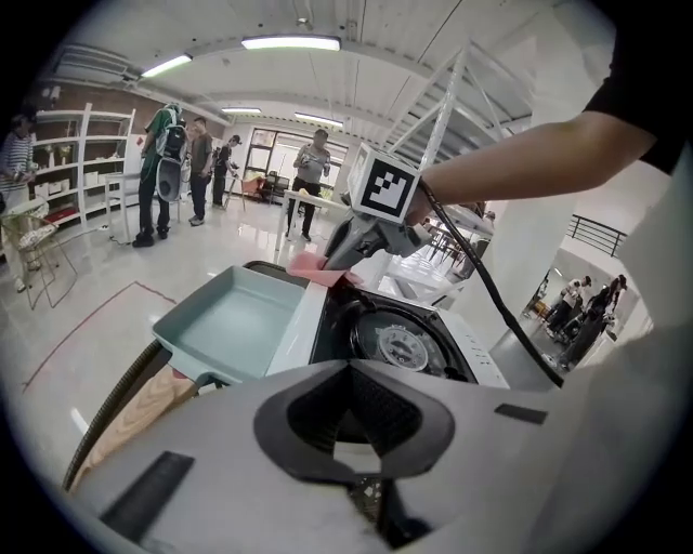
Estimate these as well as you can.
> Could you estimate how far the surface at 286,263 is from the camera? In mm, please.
The surface at 286,263 sits about 1875 millimeters away.
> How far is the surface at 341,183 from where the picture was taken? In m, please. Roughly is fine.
It's roughly 4.48 meters from the lens.
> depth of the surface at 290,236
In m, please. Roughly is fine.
That's 2.54 meters.
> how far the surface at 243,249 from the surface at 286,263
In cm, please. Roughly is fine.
About 60 centimeters, straight-line.
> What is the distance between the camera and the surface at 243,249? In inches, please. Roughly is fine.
The depth is 71 inches.
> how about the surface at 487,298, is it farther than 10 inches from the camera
yes
